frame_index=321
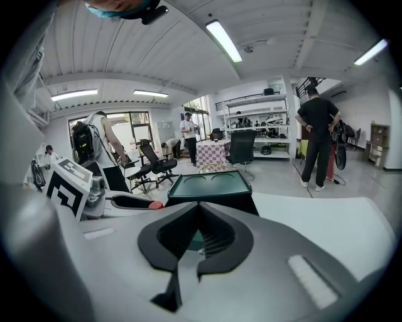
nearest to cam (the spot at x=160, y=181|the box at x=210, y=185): The box at x=210, y=185
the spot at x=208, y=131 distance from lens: 6.17 m
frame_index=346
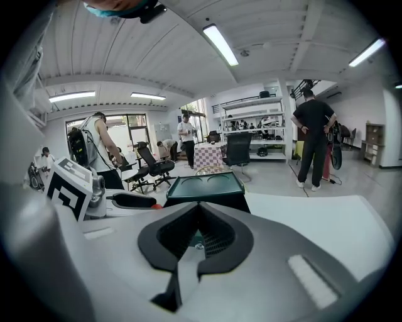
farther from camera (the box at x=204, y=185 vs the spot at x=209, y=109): The spot at x=209, y=109
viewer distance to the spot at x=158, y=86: 2.49 m
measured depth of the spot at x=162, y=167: 2.05 m
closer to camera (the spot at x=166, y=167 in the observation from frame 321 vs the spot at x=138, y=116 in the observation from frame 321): The spot at x=166, y=167 in the observation from frame 321
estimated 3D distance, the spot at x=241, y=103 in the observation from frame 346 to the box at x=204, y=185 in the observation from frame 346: 3.11 m
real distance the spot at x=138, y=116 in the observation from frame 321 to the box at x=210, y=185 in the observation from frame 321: 5.25 m
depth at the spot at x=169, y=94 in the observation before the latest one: 3.62 m
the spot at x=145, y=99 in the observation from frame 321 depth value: 3.50 m
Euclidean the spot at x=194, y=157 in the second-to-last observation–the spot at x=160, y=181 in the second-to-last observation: 1.46 m
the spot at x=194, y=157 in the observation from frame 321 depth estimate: 3.28 m
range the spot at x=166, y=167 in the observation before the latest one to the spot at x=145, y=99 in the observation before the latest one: 3.55 m
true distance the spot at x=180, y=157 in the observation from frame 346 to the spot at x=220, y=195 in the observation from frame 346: 4.16 m
